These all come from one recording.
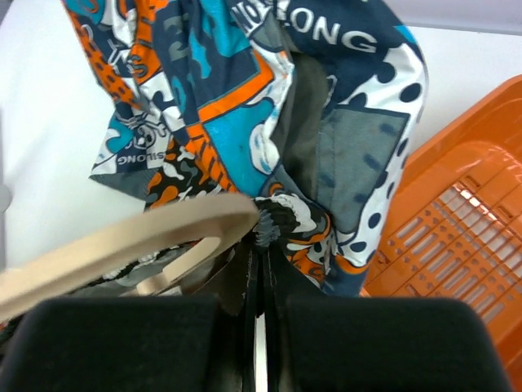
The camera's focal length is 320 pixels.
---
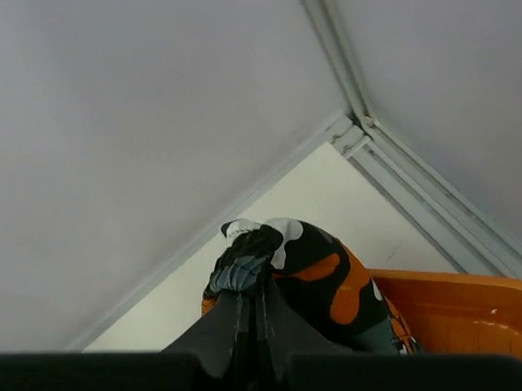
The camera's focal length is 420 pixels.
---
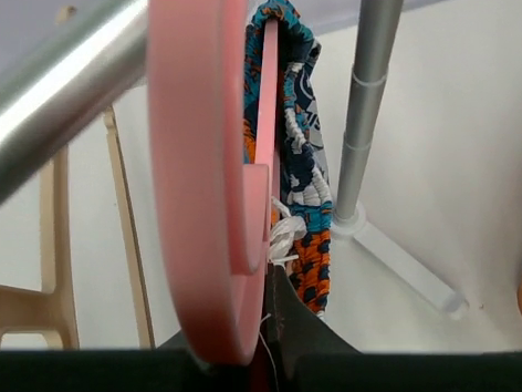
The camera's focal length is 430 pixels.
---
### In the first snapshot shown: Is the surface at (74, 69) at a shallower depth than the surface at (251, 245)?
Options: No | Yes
No

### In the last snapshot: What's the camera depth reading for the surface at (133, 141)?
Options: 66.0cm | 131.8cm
66.0cm

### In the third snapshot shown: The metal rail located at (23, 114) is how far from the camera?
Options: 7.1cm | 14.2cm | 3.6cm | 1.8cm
7.1cm

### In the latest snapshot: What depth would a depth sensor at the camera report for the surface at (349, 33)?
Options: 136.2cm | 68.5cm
68.5cm

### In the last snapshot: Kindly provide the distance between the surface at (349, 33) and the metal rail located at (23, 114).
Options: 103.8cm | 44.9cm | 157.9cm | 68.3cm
68.3cm

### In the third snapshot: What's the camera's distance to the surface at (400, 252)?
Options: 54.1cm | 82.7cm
54.1cm

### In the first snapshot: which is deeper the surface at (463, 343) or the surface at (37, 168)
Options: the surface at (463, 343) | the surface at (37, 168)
the surface at (37, 168)

